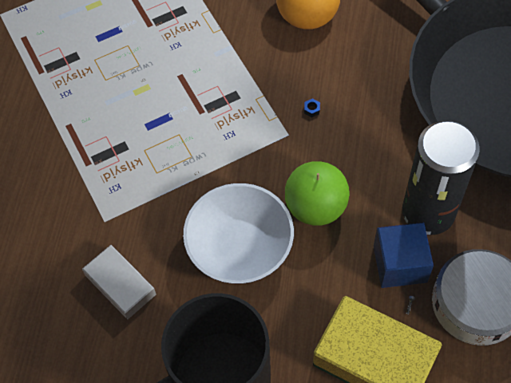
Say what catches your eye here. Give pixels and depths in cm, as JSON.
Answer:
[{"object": "nut", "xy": [311, 104], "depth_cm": 98.7}, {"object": "bowl", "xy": [238, 233], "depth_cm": 92.0}]

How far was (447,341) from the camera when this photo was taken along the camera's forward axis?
0.867 meters

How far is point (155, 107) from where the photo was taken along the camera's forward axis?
3.265ft

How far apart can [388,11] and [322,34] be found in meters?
0.080

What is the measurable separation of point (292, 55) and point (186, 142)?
15.6cm

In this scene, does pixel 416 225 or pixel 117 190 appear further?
pixel 117 190

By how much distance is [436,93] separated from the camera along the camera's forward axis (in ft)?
3.244

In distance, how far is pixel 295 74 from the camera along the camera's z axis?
1010 mm

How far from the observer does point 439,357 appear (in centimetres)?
86.0

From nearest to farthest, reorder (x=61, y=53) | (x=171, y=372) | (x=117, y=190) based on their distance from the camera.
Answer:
(x=171, y=372) < (x=117, y=190) < (x=61, y=53)

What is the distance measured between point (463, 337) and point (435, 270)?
0.250 feet

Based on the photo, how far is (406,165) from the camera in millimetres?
954

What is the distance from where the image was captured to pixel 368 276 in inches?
35.40

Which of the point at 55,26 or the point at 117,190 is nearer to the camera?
the point at 117,190

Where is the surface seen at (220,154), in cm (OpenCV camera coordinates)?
(-3.6, -3.8, 96.6)

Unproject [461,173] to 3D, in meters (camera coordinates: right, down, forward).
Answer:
(0.177, -0.015, 0.805)

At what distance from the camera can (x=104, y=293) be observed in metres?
0.881

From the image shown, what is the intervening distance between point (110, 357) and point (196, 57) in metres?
0.346
